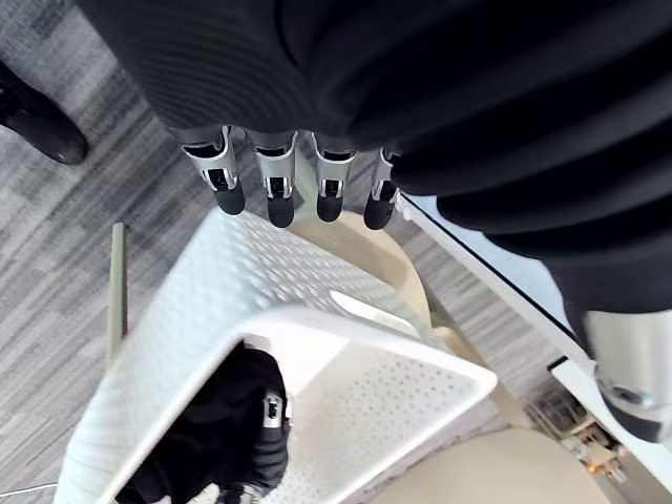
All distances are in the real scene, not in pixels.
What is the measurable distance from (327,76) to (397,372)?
347 millimetres

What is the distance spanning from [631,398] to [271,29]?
20.2 cm

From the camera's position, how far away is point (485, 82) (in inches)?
1.99

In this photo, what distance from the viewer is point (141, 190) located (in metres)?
0.615

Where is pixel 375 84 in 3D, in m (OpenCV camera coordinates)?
(0.006, -0.035, 0.061)

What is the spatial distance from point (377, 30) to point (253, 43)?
2.6 cm

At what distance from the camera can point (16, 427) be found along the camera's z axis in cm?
86.2

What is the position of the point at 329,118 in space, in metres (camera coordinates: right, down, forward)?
(-0.003, -0.036, 0.079)

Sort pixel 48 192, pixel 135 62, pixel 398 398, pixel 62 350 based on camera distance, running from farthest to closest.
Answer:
pixel 62 350 > pixel 48 192 > pixel 398 398 > pixel 135 62

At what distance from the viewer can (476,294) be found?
1.376 metres

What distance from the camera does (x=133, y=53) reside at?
6.8cm

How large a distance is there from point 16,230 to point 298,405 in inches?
24.07

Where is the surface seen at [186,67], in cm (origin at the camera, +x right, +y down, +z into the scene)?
(-3.5, -4.3, 7.0)

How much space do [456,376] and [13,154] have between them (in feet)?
2.424

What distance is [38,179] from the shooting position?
548 millimetres

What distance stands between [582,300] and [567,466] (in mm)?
417

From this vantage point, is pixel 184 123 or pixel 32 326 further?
pixel 32 326

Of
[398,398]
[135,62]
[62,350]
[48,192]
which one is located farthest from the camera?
[62,350]

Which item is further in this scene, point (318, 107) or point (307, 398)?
point (307, 398)

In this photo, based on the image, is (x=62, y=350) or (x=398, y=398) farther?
(x=62, y=350)

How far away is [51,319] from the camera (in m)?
0.711

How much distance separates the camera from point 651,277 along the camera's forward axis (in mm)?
91

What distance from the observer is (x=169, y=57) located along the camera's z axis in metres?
0.068
